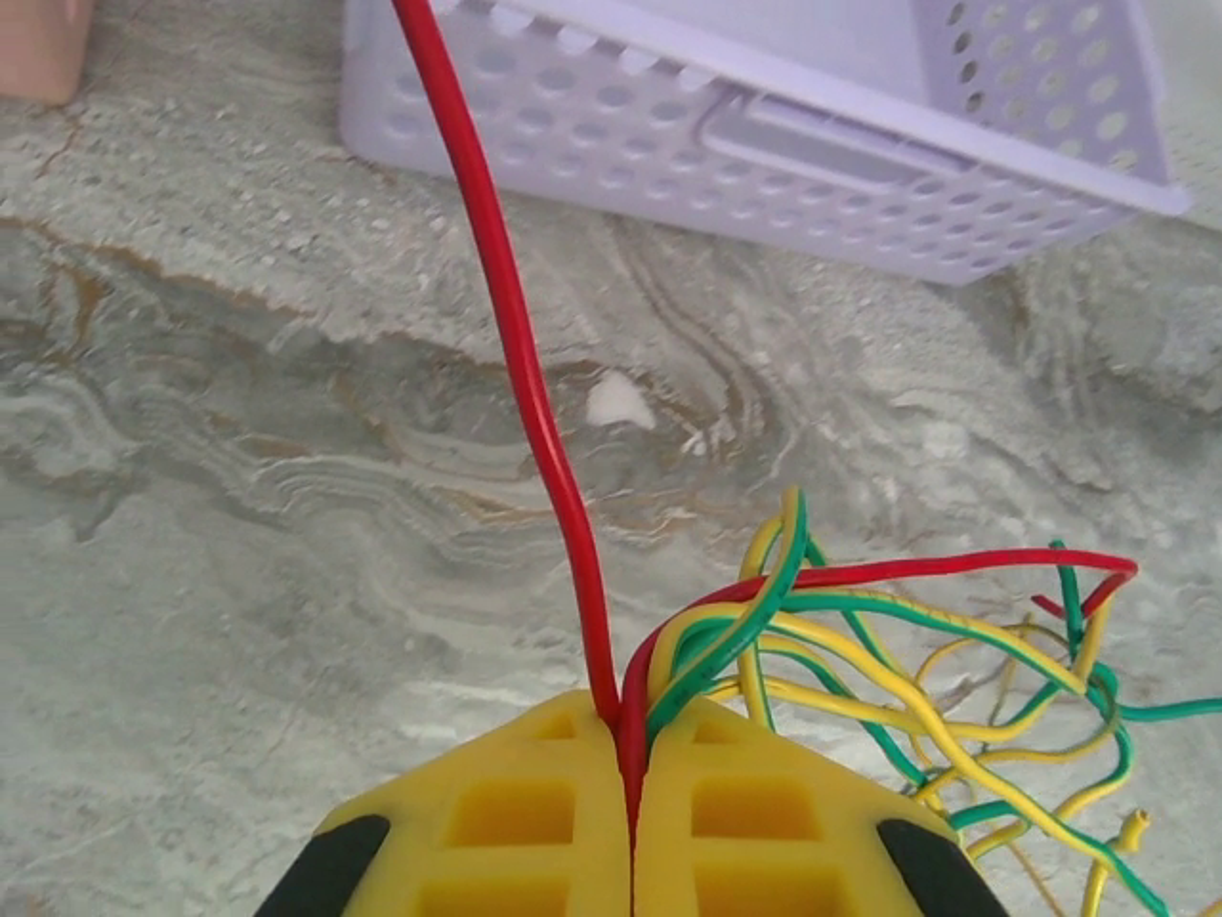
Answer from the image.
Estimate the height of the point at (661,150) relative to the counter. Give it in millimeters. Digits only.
41
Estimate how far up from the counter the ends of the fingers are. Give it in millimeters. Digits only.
101
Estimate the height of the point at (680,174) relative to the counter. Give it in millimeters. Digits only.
33
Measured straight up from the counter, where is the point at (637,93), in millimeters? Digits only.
61
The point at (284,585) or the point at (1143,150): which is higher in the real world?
point at (1143,150)
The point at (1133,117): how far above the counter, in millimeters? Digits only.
75
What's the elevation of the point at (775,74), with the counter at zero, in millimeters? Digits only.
82
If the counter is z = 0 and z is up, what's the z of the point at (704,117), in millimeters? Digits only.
60
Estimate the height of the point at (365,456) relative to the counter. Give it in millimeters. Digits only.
0
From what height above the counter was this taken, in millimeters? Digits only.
190
